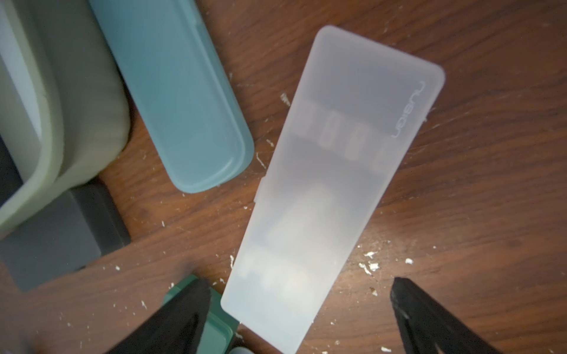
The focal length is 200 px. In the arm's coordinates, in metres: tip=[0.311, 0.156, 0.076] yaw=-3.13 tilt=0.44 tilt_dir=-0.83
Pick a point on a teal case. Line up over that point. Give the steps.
Teal case: pixel (156, 34)
Going straight down, the gripper lands at: (307, 254)
Gap right in the picture ≈ -0.112 m
Gap up in the picture ≈ 0.137 m
Picture right, in the arm's axes = (cos(yaw), sin(yaw)) = (cos(-3.13), sin(-3.13)) = (-1.000, -0.012)
Picture up, in the arm's axes = (-sin(yaw), cos(yaw)) = (0.012, -1.000)
Move = gap right · picture right + gap up · picture up = -0.112 · (-1.000, -0.012) + 0.137 · (0.012, -1.000) = (0.114, -0.136) m
New position = tip + move = (0.311, 0.156) + (0.114, -0.136) = (0.425, 0.020) m
Length of the move = √(0.114² + (-0.136)²) = 0.177 m
Lined up before the move (within 0.02 m)? 0.177 ≥ 0.02, so no
